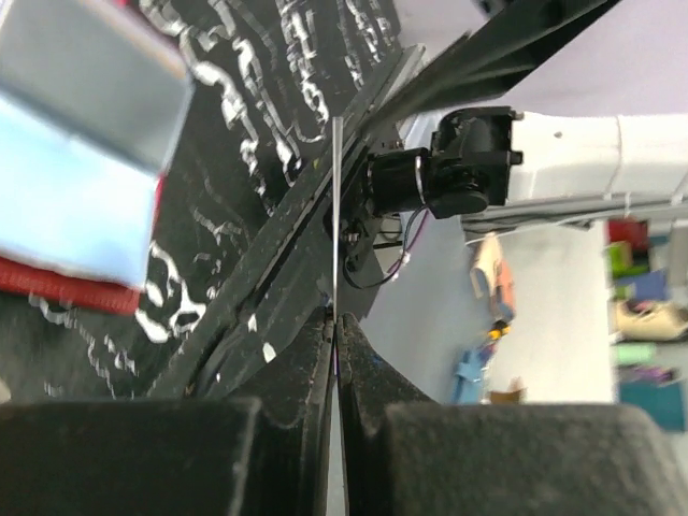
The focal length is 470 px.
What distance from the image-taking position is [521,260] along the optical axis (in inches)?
120.03

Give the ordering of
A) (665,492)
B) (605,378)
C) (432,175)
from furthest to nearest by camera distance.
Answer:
(605,378) > (432,175) > (665,492)

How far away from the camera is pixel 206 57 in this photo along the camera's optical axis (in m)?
0.305

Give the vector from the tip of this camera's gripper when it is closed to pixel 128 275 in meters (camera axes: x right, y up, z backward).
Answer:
(-0.102, 0.010, -0.076)

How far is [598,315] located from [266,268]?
2.761 meters

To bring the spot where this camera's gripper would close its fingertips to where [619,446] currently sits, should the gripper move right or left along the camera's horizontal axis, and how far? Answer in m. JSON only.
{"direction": "right", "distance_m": 0.022}

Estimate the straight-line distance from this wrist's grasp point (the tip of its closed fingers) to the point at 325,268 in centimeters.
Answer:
26.8

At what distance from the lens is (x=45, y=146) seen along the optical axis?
198mm

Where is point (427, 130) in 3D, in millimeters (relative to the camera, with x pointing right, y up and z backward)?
(118, 180, -659)

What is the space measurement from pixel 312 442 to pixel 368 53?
0.528 meters

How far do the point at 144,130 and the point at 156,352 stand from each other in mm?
119

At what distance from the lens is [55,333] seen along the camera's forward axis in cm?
21.1

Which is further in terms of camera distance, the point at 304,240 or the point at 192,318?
the point at 304,240

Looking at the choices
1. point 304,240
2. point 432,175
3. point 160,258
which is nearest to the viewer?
point 160,258

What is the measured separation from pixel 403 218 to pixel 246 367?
0.300 metres

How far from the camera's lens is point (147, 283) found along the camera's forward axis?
255 mm

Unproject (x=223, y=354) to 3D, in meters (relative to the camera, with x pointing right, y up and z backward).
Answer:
(-0.080, -0.064, -0.306)

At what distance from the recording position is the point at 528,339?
8.699 feet

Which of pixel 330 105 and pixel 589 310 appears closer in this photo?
pixel 330 105

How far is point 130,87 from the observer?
0.229 meters

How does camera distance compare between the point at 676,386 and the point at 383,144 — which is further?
the point at 676,386

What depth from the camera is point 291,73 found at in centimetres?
38.8

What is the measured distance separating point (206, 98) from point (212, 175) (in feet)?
0.166

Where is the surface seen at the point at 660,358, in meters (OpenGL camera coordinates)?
(1.740, -0.552, -2.531)

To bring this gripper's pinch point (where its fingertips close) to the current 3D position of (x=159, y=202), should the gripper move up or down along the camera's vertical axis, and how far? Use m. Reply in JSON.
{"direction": "up", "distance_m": 0.051}

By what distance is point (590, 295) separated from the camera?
2734 mm

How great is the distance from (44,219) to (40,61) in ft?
0.218
